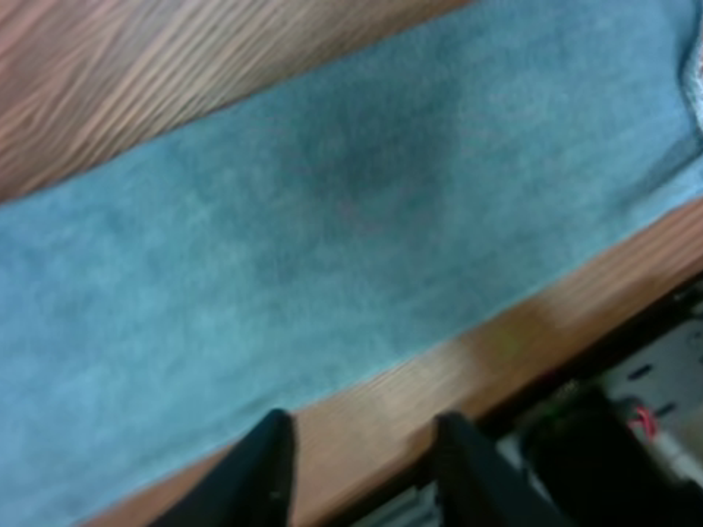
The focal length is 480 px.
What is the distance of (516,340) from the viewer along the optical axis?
287 millimetres

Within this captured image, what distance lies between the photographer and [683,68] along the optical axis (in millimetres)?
228

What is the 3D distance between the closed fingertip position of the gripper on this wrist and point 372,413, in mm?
213

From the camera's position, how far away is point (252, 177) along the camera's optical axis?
0.23 meters

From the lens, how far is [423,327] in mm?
274

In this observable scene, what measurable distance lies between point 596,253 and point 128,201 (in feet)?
0.82

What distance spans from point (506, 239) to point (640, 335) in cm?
11.4

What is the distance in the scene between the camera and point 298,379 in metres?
0.28

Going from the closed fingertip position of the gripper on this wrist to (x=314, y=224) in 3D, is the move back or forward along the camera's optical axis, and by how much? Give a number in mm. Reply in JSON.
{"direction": "forward", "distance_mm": 148}

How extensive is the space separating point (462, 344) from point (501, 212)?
0.276 ft

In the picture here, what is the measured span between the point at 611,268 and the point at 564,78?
11.5cm

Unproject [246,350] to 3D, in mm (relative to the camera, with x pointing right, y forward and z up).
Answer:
(-59, 271, -49)

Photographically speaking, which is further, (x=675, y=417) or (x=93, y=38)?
(x=675, y=417)

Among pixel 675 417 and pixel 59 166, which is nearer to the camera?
pixel 59 166

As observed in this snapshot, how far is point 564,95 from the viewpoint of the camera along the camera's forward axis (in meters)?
0.23

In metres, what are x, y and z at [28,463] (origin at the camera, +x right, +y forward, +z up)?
(-0.195, 0.289, -0.121)

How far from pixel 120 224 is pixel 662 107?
10.88 inches

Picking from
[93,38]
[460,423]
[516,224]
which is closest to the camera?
[460,423]

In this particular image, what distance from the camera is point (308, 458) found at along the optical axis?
0.31 m

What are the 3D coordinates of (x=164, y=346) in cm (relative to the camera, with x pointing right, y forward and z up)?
(-10.3, 26.5, -4.6)

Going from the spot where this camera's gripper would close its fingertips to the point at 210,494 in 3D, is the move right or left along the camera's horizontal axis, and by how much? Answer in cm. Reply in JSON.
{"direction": "left", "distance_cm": 2.0}

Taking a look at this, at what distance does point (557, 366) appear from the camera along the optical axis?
286mm

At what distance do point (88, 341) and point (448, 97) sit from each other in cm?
22.6

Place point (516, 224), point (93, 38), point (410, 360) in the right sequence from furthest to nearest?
point (410, 360), point (516, 224), point (93, 38)

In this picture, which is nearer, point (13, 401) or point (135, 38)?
point (135, 38)

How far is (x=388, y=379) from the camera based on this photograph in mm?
289

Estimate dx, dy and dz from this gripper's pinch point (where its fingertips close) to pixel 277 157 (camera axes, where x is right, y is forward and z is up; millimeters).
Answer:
(-37, 132, 85)
